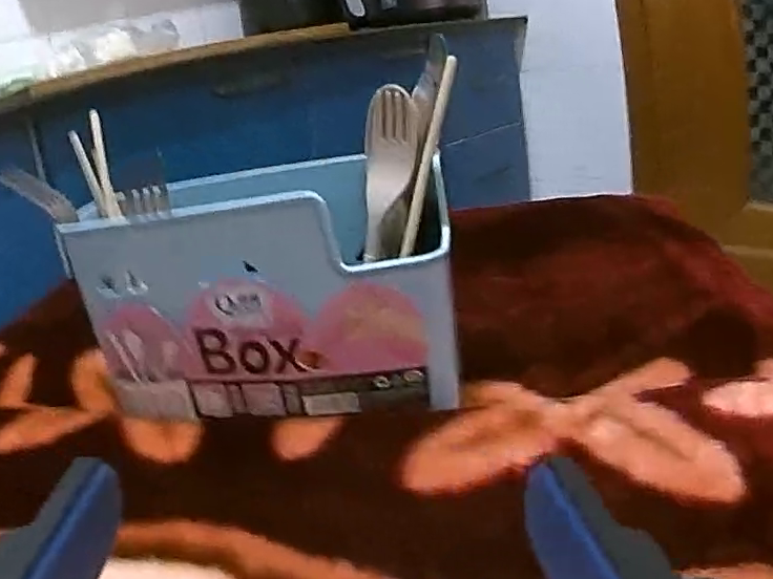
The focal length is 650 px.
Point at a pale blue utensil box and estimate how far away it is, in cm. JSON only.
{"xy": [233, 303], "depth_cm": 29.6}
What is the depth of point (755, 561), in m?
0.163
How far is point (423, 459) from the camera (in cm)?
26.2
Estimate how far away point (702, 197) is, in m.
1.336
